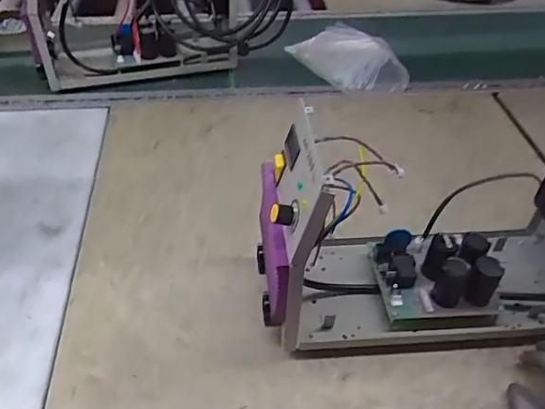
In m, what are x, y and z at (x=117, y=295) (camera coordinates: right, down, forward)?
(-0.187, 0.111, 0.621)

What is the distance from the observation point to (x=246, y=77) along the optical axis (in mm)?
1017

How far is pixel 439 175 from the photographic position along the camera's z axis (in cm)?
80.1

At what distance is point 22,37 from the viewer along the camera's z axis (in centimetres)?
104.3

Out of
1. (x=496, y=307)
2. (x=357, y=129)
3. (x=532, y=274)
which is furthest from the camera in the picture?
(x=357, y=129)

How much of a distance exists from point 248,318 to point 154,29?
63.6 centimetres

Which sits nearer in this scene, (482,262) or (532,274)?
(482,262)

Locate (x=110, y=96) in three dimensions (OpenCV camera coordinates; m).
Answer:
(-0.302, -0.202, 0.956)

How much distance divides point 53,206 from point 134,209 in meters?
0.11

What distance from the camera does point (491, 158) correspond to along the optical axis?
863 millimetres

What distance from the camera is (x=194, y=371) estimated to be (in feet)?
1.81

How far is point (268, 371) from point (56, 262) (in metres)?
0.31

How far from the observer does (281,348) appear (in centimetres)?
57.9

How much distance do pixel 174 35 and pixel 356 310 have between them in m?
0.66

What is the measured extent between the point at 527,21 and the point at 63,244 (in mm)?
1114

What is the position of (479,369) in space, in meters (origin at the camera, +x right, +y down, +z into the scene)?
(0.224, 0.178, 0.576)

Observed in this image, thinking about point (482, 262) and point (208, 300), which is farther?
point (208, 300)

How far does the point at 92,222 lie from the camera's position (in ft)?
2.36

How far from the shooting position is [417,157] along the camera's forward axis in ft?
2.74

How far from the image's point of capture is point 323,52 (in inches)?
44.21

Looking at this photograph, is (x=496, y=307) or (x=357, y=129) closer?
(x=496, y=307)

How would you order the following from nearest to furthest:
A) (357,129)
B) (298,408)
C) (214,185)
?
(298,408) < (214,185) < (357,129)

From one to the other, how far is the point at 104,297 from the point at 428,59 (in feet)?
2.78
